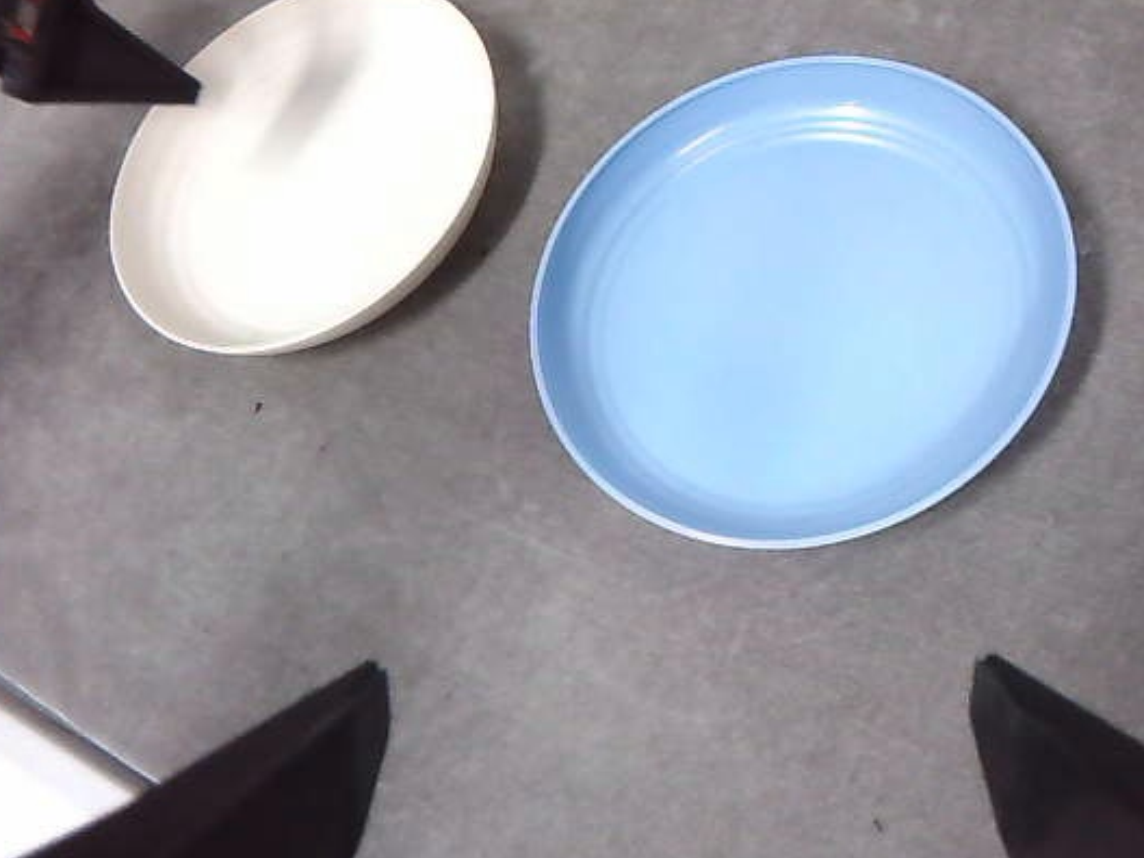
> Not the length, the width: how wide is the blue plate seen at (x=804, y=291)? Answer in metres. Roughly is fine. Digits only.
0.20
